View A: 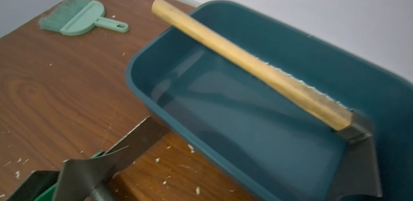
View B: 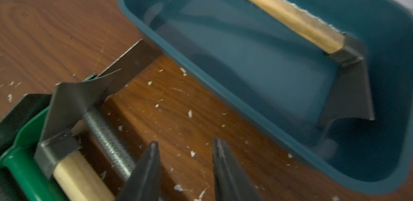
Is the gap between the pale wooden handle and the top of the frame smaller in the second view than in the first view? yes
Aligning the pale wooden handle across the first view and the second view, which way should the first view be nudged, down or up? up
